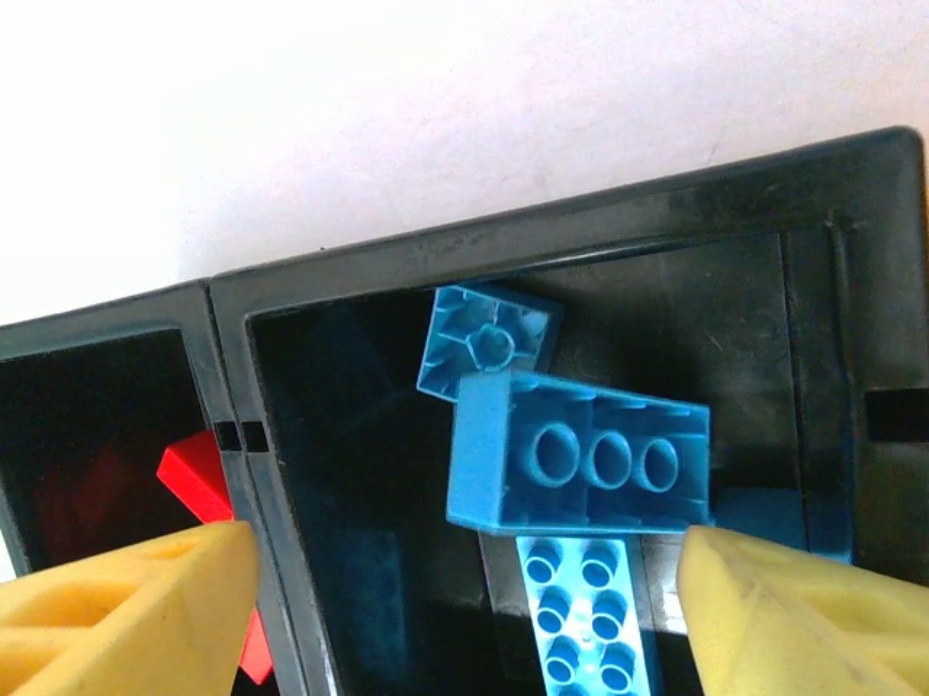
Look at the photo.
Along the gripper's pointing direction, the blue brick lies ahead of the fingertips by 3.5 centimetres.
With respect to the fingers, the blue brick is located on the right.
